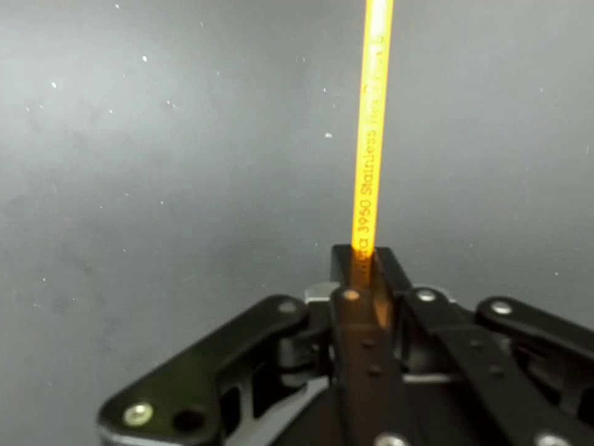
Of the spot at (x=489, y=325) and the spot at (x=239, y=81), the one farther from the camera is the spot at (x=239, y=81).
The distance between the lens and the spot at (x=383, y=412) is 7.6 centimeters.
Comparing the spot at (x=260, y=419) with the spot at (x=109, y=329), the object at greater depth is the spot at (x=109, y=329).
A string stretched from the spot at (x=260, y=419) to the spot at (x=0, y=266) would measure 24.8 centimeters.
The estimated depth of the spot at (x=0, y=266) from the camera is 28.5 centimeters.
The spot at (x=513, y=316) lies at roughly 11.8 centimeters from the camera.
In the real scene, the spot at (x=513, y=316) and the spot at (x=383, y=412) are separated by 5.9 centimeters, point to point.
